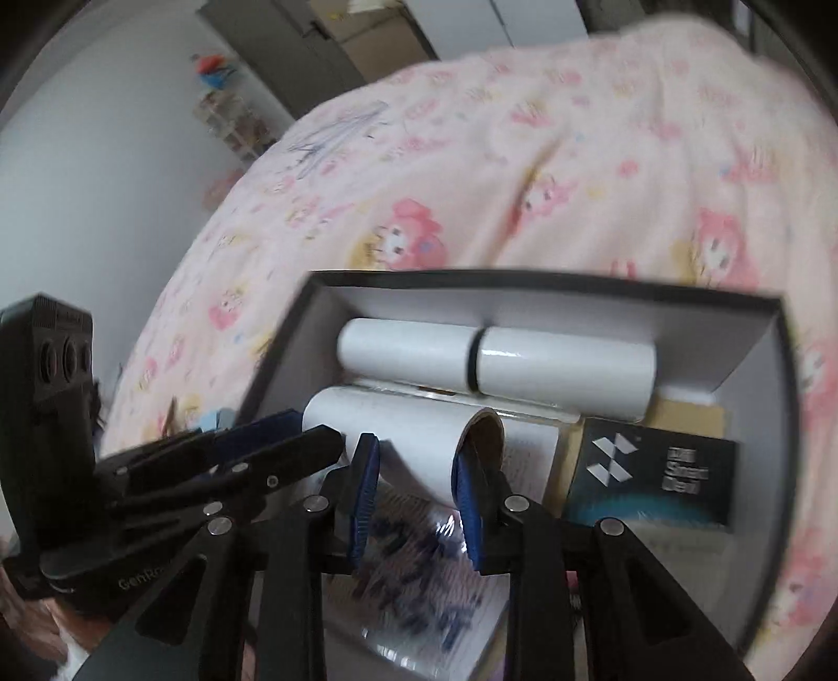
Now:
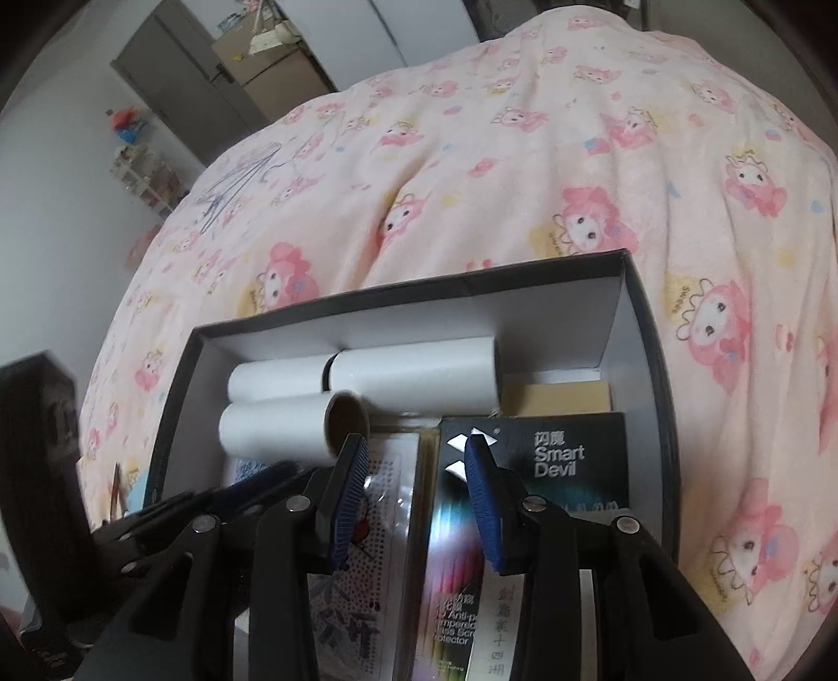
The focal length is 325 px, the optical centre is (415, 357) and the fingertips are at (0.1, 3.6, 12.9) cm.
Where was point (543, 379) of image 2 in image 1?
[673, 394]
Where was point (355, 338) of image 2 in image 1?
[506, 316]
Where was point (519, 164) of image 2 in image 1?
[661, 173]
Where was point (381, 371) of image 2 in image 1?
[540, 357]
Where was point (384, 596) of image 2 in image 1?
[491, 590]
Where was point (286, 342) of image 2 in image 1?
[423, 306]
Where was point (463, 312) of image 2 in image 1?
[628, 315]
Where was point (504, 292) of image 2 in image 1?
[677, 306]
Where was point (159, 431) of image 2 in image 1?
[261, 371]
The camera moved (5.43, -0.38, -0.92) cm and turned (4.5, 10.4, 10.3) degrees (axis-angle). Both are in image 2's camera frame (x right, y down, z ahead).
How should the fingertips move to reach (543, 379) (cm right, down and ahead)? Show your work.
Same point in image 1: (673, 394)
Lens distortion: too large to triangulate
Depth ~ 19.1 cm
Right of the camera ~ 8.0 cm
Down from the camera ~ 1.3 cm
From the fingertips = (right, down, depth) - fingertips = (8.0, 1.3, 19.1) - (0.1, 3.6, 12.9) = (7.9, -2.3, 6.2) cm
Between the fingers? no
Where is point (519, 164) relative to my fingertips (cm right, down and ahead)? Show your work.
Same point in image 1: (661, 173)
Lens distortion: too large to triangulate
Depth ~ 24.3 cm
Right of the camera ~ 9.4 cm
Down from the camera ~ -17.4 cm
From the fingertips = (right, down, depth) - fingertips = (9.4, -17.4, 24.3) - (0.1, 3.6, 12.9) = (9.3, -21.0, 11.4) cm
Between the fingers? no
